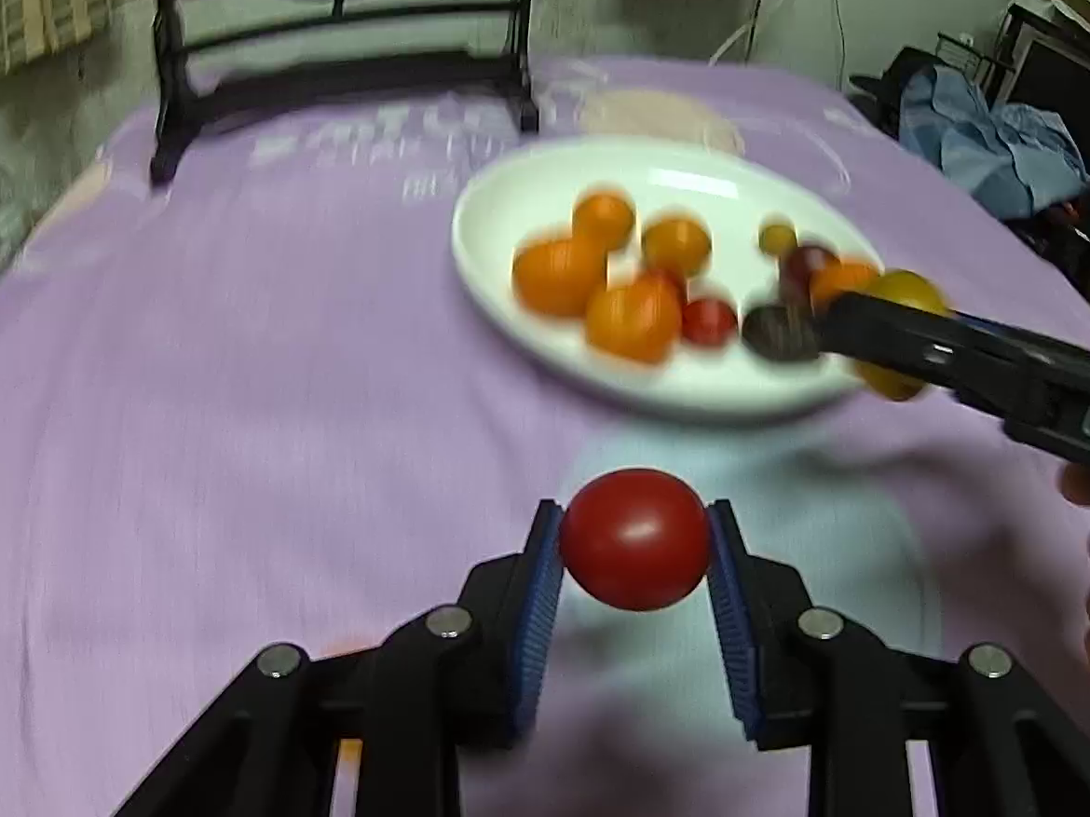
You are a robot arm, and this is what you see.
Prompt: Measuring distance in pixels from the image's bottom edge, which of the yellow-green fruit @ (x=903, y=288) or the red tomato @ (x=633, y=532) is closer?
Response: the red tomato

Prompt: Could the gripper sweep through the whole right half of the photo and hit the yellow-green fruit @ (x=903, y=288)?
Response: yes

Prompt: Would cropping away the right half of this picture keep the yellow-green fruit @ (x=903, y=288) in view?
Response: no

